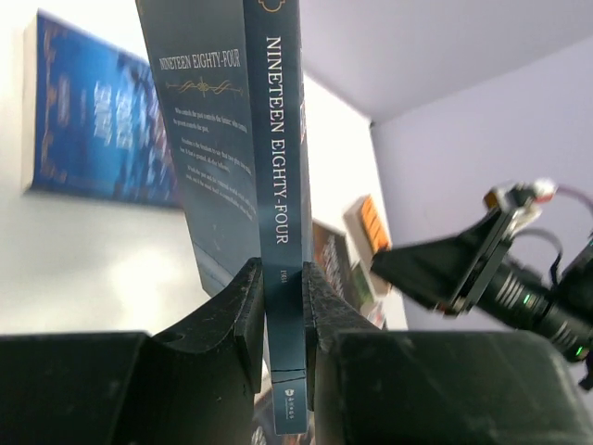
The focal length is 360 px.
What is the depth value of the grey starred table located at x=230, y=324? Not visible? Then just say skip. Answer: skip
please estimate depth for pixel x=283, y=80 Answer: 10.3 centimetres
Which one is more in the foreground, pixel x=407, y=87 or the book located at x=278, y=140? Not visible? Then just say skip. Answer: the book located at x=278, y=140
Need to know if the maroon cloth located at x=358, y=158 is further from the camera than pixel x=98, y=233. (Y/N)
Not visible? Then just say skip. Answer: skip
